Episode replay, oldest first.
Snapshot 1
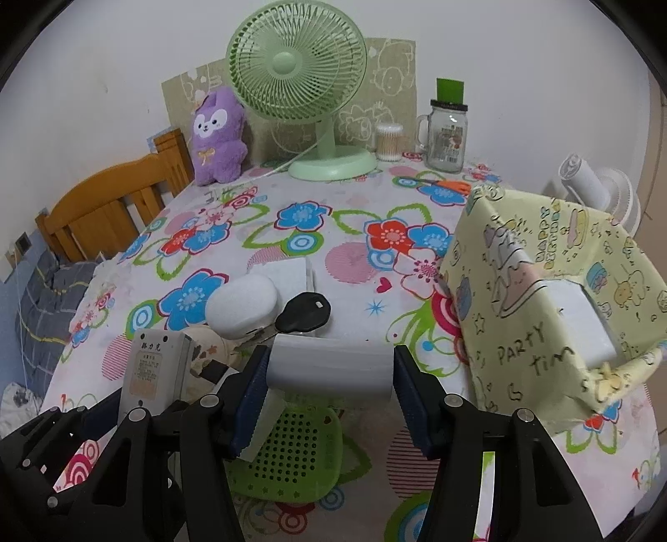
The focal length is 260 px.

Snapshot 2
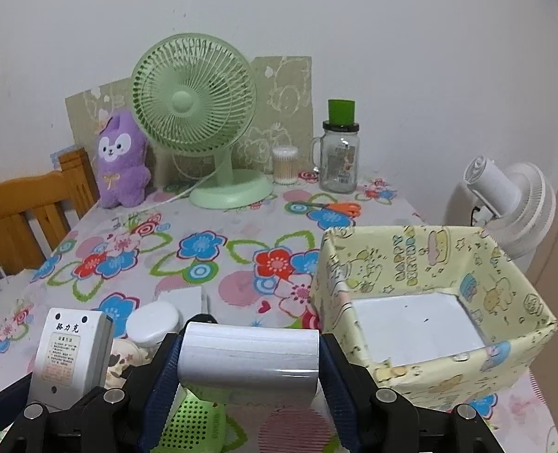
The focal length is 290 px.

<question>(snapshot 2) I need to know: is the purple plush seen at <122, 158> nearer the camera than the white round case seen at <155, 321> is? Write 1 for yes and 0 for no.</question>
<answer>0</answer>
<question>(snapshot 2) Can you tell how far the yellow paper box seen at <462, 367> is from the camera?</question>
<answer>13.5 centimetres.</answer>
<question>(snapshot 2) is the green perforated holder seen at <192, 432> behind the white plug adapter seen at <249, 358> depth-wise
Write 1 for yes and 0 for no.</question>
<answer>1</answer>
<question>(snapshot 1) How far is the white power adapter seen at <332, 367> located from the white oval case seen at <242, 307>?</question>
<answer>8.5 centimetres.</answer>
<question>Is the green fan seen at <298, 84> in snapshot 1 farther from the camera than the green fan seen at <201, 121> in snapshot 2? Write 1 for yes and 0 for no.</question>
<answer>0</answer>
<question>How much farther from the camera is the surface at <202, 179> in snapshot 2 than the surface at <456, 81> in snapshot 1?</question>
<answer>31.7 centimetres.</answer>
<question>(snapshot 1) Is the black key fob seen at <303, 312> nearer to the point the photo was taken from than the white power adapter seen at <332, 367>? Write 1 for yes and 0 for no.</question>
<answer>0</answer>
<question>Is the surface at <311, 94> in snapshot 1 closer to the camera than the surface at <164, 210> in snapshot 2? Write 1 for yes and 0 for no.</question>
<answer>1</answer>
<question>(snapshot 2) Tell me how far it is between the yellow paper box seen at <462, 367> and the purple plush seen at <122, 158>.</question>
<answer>64.1 centimetres.</answer>
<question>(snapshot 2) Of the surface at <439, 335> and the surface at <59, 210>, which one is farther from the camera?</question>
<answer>The surface at <59, 210>.</answer>
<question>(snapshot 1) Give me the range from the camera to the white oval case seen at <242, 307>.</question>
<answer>16.2 centimetres.</answer>
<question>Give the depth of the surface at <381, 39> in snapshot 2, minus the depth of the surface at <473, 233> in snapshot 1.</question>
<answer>39.9 centimetres.</answer>
